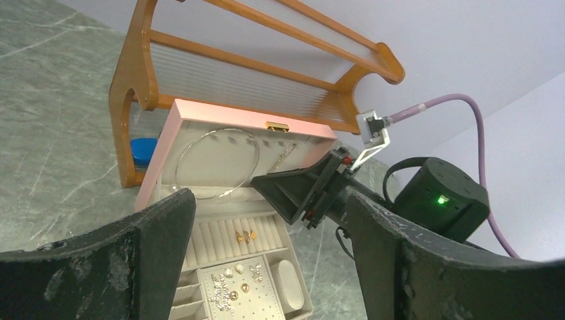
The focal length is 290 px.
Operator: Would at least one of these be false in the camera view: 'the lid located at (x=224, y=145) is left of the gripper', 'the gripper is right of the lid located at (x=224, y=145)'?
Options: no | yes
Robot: no
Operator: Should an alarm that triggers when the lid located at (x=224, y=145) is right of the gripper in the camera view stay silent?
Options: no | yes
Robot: yes
